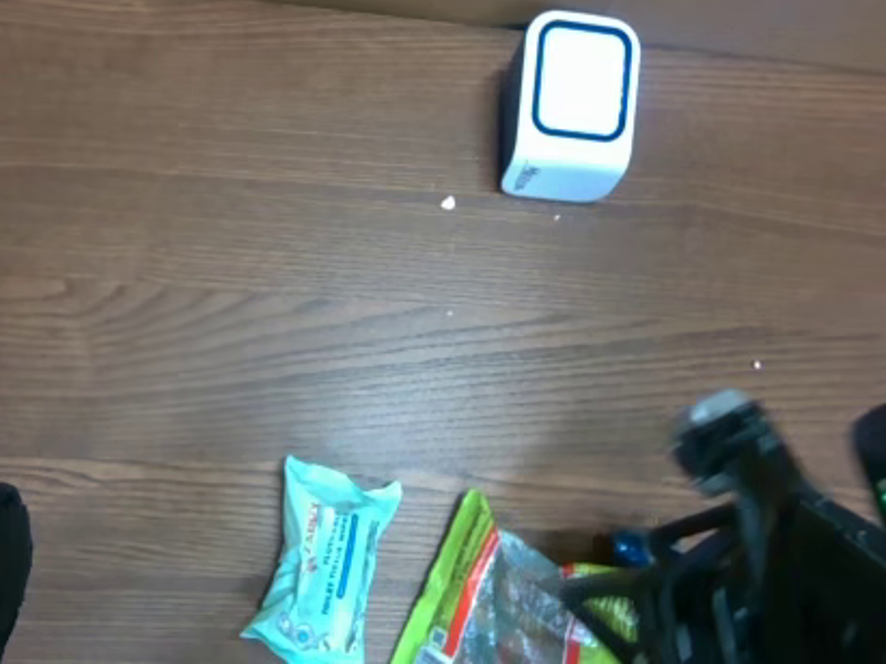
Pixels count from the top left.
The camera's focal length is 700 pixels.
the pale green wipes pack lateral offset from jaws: Left by 4.9 centimeters
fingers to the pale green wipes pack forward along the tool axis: 21.4 centimeters
